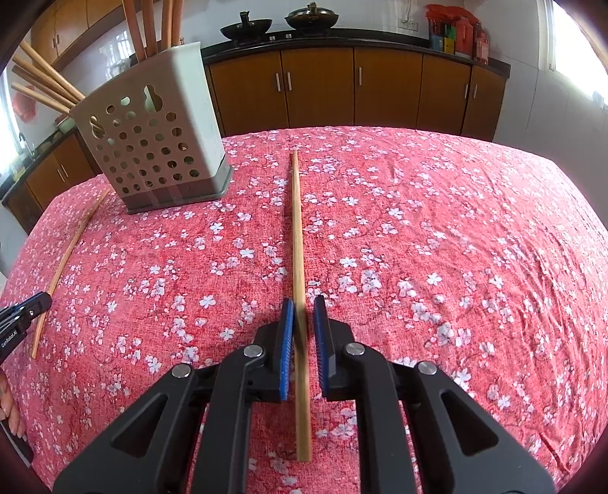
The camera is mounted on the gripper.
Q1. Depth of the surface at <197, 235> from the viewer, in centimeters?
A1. 17.8

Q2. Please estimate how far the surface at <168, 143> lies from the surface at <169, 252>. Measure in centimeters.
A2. 9.1

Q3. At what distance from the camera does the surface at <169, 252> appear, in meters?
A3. 0.168

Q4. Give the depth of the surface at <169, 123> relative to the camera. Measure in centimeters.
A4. 14.4

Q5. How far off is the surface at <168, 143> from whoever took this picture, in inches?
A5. 6.2

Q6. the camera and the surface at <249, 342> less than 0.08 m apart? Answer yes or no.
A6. No.

